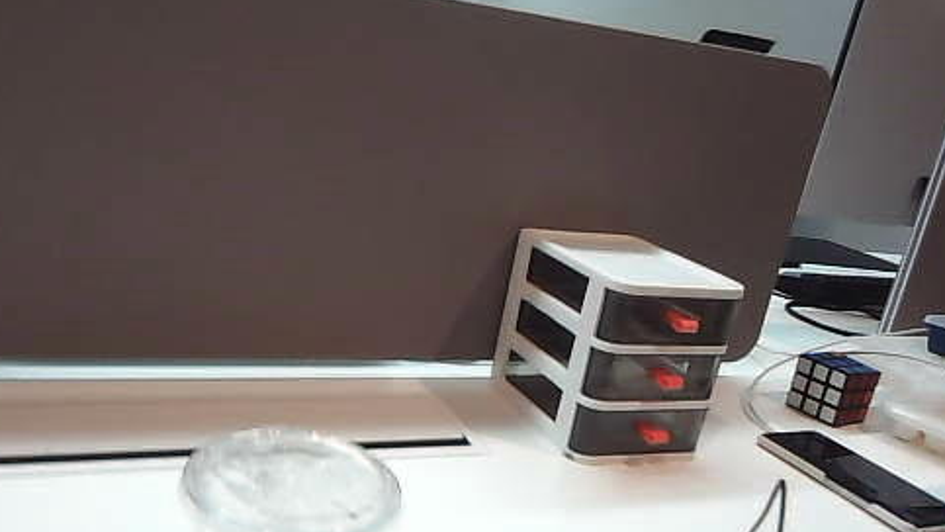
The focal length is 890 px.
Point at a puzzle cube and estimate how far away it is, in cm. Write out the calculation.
Position in the image: (832, 388)
Edge pixels: (820, 419), (844, 355)
Apparent span = √((844 - 820)² + (419 - 355)²) = 68 px
Physical span ≈ 7.0 cm
Distance = focal length · physical span / apparent span = 890 · 7.0 / 68 = 91.6 cm
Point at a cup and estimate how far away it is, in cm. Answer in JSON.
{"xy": [292, 505], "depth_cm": 36.9}
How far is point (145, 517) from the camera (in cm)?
56.0
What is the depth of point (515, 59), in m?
0.76
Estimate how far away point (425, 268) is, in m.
0.80
